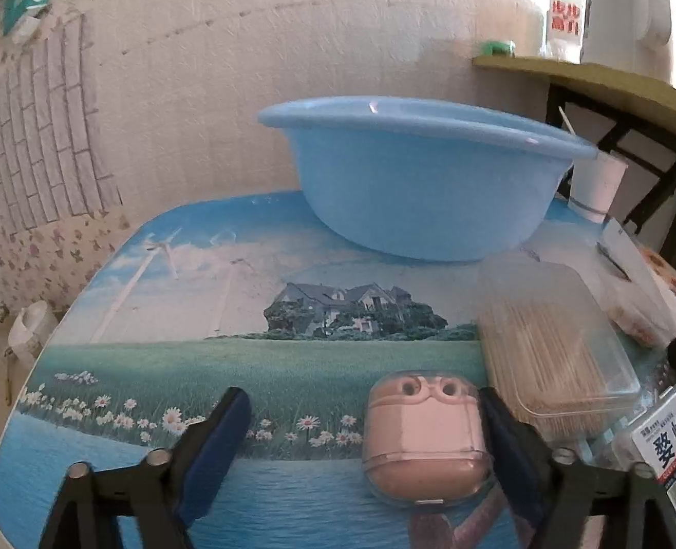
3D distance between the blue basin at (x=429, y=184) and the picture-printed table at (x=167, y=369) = 15.7 centimeters
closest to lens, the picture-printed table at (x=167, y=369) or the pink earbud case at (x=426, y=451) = the pink earbud case
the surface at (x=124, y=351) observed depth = 14.6 centimeters
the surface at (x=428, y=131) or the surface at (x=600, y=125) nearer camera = the surface at (x=428, y=131)
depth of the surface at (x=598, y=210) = 27.2 centimeters
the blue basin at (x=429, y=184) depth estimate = 14.5 centimeters
